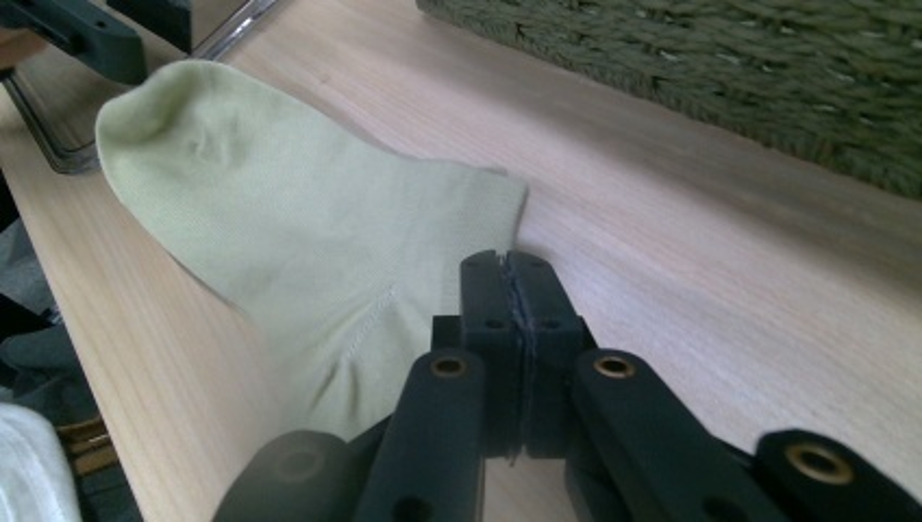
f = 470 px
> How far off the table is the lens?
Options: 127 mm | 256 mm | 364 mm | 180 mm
127 mm
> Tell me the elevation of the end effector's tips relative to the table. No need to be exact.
26 mm
